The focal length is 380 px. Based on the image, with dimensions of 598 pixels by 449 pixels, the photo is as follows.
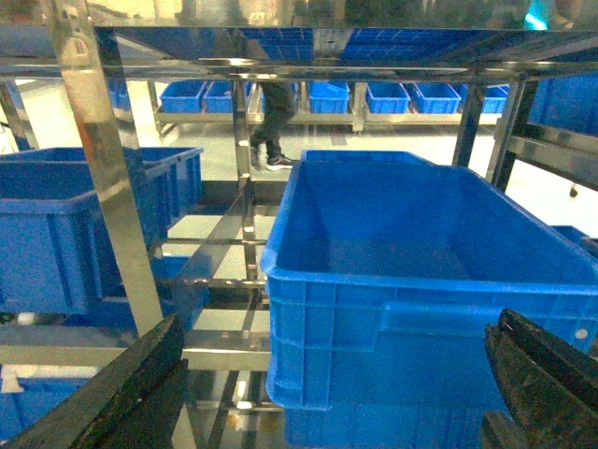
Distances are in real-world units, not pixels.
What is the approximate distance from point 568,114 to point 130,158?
1.044 m

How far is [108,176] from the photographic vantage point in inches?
14.40

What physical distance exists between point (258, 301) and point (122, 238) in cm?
96.7

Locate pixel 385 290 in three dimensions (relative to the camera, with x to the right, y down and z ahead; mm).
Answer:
(65, 49, 322)

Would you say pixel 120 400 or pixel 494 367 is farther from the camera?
pixel 494 367

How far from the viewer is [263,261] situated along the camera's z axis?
1.133ft

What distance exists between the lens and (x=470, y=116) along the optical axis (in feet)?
3.448

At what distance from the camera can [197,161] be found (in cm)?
112.5

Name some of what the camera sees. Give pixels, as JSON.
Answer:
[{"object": "blue crate", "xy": [420, 271]}]

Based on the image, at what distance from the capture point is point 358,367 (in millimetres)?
366

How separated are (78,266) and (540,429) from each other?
0.567 meters

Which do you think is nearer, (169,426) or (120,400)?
(120,400)

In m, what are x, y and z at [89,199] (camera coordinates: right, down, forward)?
(-0.297, -0.046, 0.506)

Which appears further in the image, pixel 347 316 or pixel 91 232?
pixel 91 232

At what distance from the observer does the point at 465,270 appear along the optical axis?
2.176ft

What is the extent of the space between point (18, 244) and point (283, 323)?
400 mm

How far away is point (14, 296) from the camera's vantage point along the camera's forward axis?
53.4cm

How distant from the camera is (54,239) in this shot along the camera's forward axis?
1.624ft
